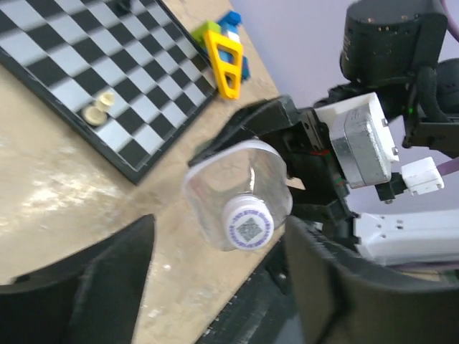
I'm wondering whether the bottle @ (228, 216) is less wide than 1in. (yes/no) no
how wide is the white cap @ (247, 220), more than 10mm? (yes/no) yes
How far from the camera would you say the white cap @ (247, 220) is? 0.161m
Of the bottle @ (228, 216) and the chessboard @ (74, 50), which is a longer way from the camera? the chessboard
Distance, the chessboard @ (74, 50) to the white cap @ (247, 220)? 0.367m
